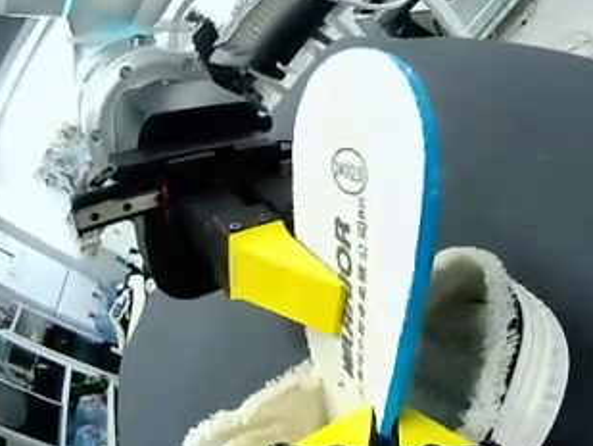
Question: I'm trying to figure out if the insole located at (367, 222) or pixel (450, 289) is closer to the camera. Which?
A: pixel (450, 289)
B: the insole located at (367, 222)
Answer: B

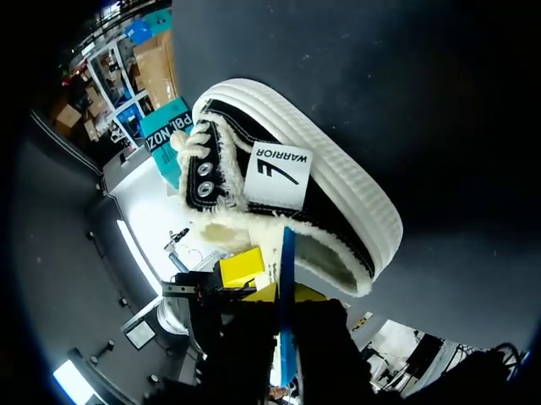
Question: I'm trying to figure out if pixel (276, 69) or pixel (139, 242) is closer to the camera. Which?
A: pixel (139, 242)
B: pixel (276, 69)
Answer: B

